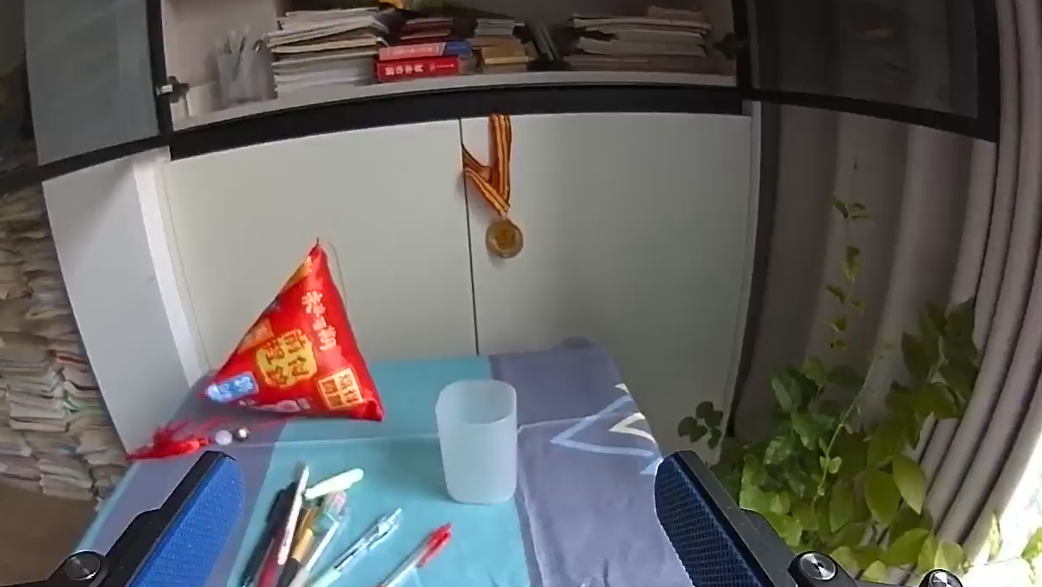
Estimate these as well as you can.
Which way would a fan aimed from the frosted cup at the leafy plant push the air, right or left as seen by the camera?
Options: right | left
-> right
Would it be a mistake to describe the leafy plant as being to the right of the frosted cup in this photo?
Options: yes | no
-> no
